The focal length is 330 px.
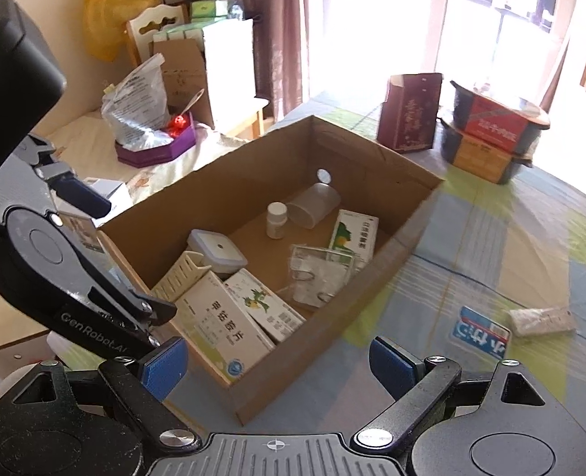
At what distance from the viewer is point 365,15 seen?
1.497 meters

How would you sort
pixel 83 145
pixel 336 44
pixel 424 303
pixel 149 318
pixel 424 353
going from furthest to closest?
pixel 336 44
pixel 83 145
pixel 424 303
pixel 424 353
pixel 149 318

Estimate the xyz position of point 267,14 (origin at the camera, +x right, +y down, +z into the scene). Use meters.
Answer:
(-0.107, -1.120, 1.416)

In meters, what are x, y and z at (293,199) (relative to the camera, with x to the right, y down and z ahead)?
(0.001, -0.055, 0.486)

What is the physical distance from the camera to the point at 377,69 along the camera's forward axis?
168.5 cm

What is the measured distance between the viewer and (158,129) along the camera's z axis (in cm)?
112.4

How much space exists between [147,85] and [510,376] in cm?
125.1

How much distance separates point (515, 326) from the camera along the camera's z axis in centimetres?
35.8

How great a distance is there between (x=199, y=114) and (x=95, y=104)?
67.9cm

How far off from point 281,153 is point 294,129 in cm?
3.8

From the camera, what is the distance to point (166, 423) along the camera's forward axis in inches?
2.32

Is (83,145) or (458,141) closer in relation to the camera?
(458,141)

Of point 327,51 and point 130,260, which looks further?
point 327,51

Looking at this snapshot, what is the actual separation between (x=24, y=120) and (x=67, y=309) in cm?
7.0

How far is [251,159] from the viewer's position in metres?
0.417

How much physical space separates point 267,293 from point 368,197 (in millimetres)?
206

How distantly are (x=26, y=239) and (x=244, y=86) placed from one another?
1.462 metres

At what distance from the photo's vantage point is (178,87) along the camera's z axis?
1.161 metres

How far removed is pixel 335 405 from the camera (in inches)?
12.23

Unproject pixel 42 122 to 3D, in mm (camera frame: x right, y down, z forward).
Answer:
(-1158, -569, 1194)

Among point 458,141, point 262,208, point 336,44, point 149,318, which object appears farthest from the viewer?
point 336,44

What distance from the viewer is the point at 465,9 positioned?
4.025 ft

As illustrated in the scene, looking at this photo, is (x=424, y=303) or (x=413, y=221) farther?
(x=424, y=303)
